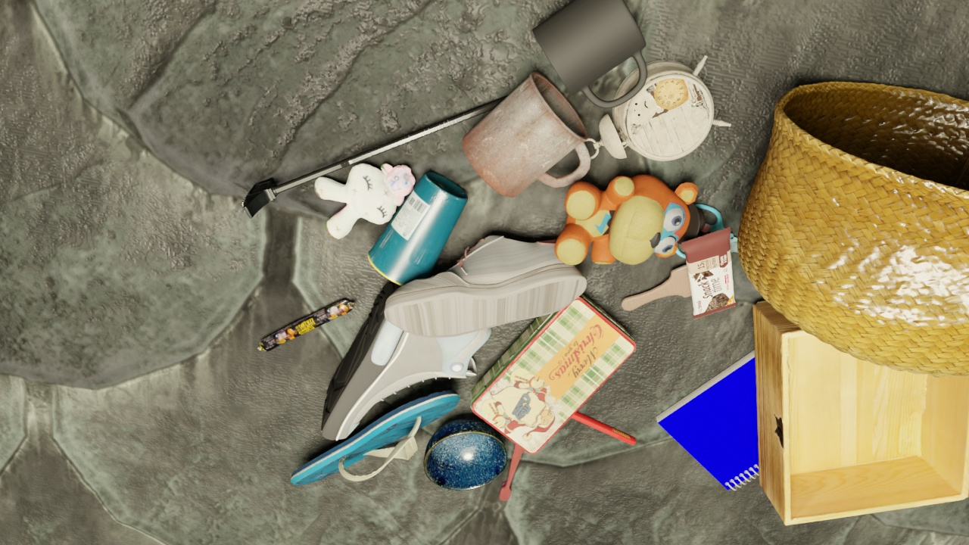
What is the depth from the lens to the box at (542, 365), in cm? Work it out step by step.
Opposite edges: (605, 313), (500, 433)
Real size parallel to the image plane ≈ 20.3 cm
Size in pixels = √((605 − 500)² + (433 − 313)²) = 159 px
Focal length ≈ 690 px
Depth = focal length × real size ÷ size in pixels = 690 × 20.3 ÷ 159 = 88.1 cm
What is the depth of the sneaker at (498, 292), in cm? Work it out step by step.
Opposite edges: (384, 316), (580, 271)
Real size parallel to the image plane ≈ 23.4 cm
Size in pixels = √((580 − 384)² + (316 − 271)²) = 201 px
Depth = focal length × real size ÷ size in pixels = 690 × 23.4 ÷ 201 = 80.3 cm
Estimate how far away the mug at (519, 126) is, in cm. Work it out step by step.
Opposite edges: (489, 186), (574, 108)
Real size parallel to the image plane ≈ 12.4 cm
Size in pixels = √((574 − 489)² + (186 − 108)²) = 115 px
Depth = focal length × real size ÷ size in pixels = 690 × 12.4 ÷ 115 = 74.4 cm
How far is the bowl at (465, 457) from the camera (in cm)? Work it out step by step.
Opposite edges: (424, 457), (507, 457)
Real size parallel to the image plane ≈ 11.4 cm
Size in pixels = 507 − 424 = 83 px
Depth = focal length × real size ÷ size in pixels = 690 × 11.4 ÷ 83 = 94.8 cm
